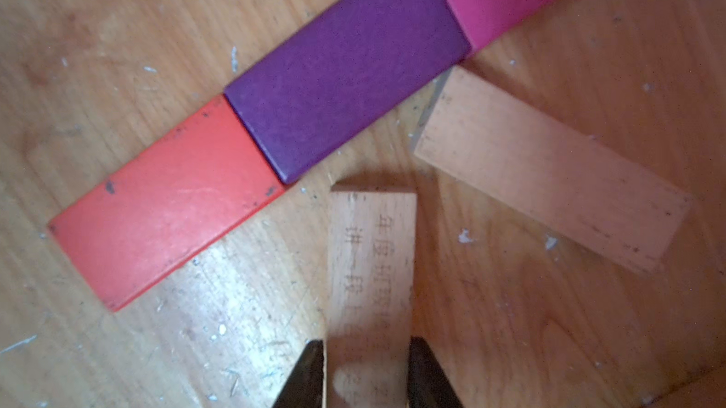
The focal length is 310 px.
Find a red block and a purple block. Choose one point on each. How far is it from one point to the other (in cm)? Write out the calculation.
Red block: pixel (199, 181), depth: about 8.3 cm
Purple block: pixel (383, 41), depth: about 7.9 cm
Gap in the image plane: about 5.9 cm
Depth gap = 8.3 - 7.9 = 0.4 cm
Straight-line distance = sqrt(gap in the image plane^2 + depth gap^2) = sqrt(5.9^2 + 0.4^2) = 5.9 cm
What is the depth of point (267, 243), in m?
0.100
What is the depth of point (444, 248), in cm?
10.0
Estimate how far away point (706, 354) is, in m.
0.103
